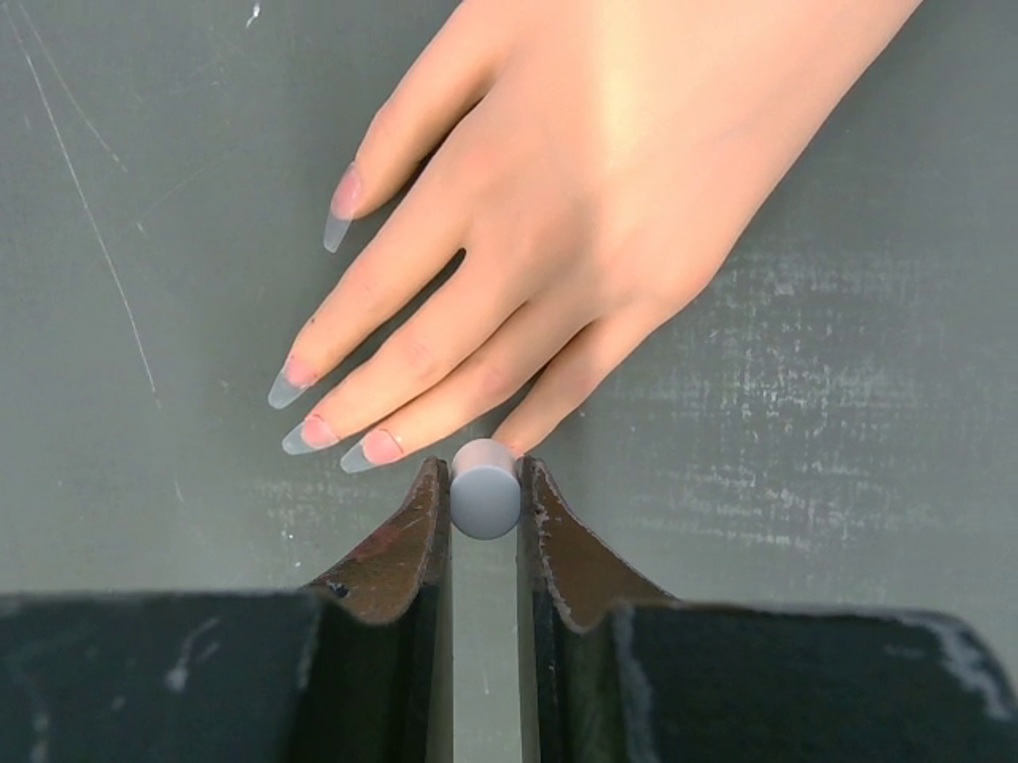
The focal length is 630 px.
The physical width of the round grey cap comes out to 1.4 centimeters.
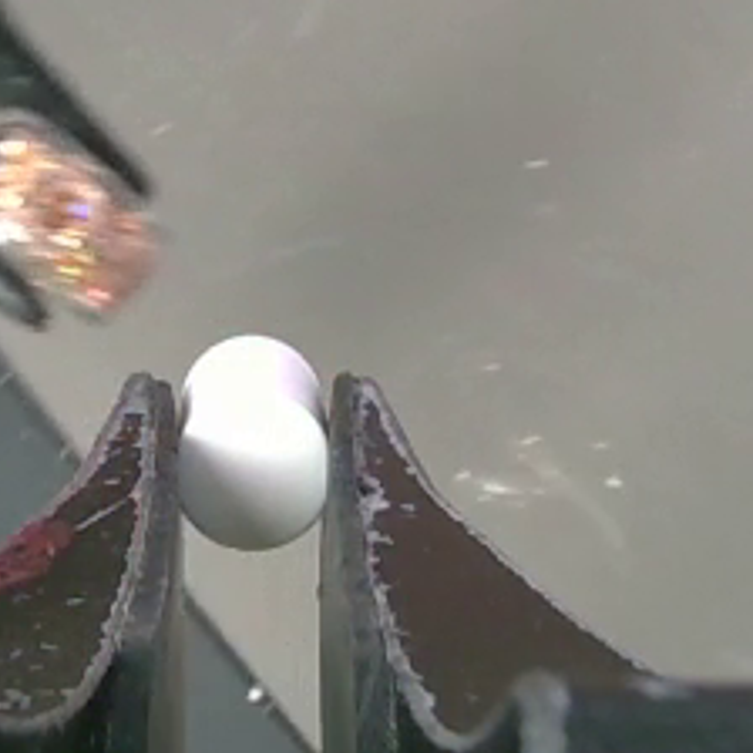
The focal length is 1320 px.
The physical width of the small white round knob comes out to 1.4 centimeters.
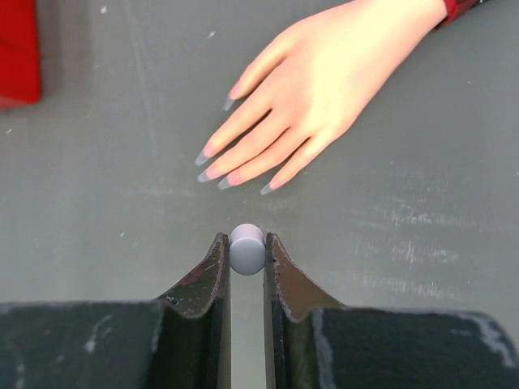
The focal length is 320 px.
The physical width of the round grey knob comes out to 1.4 centimeters.
